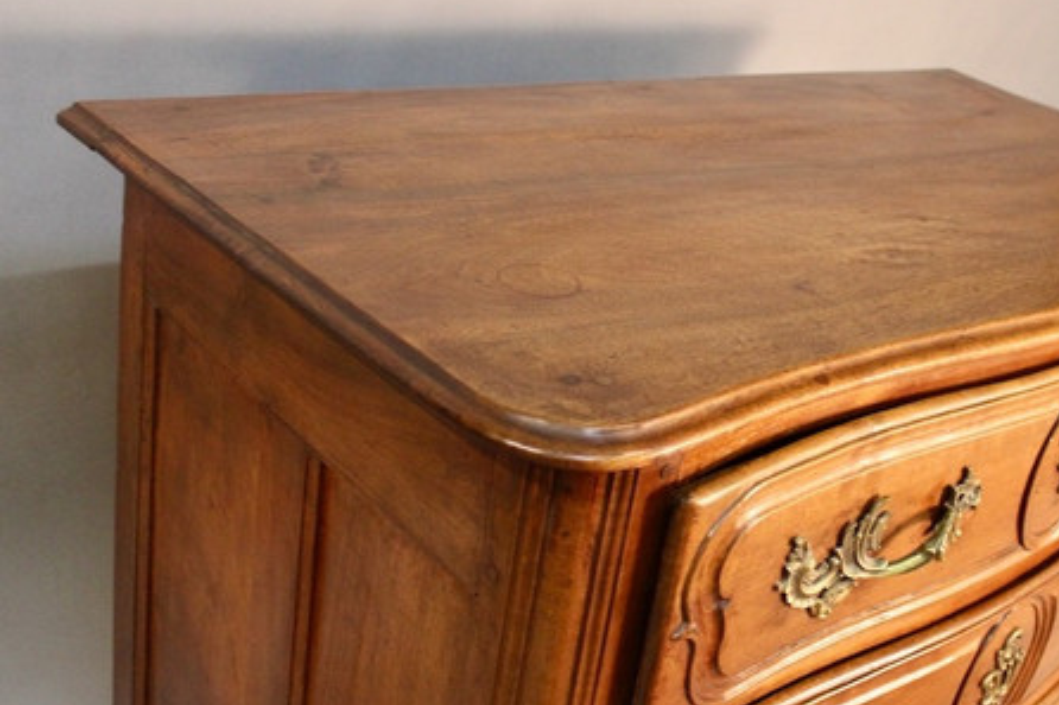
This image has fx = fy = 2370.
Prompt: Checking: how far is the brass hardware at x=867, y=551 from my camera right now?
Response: approximately 2.05 meters

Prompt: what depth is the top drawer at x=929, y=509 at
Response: approximately 2.11 meters

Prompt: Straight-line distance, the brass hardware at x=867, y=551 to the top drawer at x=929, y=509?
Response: approximately 0.09 meters

